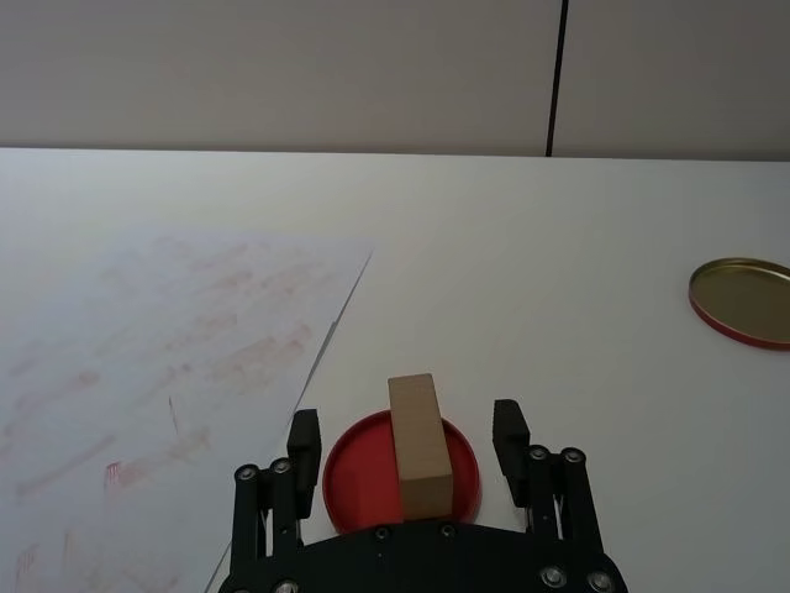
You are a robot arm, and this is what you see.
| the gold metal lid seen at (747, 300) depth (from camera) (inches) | 10.4 |
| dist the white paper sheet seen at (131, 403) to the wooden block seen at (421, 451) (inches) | 6.7 |
